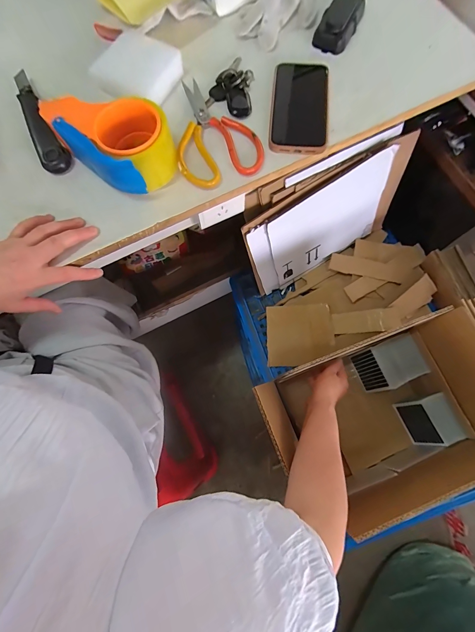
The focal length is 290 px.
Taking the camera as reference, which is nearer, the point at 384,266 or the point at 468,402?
the point at 468,402

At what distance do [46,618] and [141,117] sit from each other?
44.6 cm

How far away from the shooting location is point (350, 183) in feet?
1.760

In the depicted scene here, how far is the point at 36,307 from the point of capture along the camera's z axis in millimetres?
371

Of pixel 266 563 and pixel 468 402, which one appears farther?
pixel 468 402

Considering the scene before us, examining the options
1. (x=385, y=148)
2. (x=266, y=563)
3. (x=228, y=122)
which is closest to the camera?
(x=266, y=563)

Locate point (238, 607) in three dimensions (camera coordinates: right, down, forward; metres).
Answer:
(0.001, 0.188, 0.187)

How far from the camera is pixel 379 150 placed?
0.514m

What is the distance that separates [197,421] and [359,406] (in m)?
0.542

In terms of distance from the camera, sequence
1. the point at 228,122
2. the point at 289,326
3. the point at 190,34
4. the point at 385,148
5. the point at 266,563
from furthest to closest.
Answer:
the point at 289,326 > the point at 385,148 > the point at 190,34 > the point at 228,122 > the point at 266,563

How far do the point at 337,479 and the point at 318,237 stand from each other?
1.536 feet

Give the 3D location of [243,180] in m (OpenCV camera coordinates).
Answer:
(0.007, -0.178, 0.380)

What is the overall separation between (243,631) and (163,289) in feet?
3.151

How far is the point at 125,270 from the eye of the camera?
911 mm

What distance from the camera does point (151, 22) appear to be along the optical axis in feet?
1.412

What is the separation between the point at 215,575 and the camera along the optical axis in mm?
196

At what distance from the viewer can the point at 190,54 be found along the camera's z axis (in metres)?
0.448

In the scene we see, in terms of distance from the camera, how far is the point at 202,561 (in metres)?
0.204

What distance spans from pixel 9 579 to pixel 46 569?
0.059ft

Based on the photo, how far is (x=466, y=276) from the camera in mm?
613

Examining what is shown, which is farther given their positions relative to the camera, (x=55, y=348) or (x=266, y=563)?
(x=55, y=348)

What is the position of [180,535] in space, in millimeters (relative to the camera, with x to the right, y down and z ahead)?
(-44, 169, 223)

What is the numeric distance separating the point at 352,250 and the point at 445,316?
0.280 metres
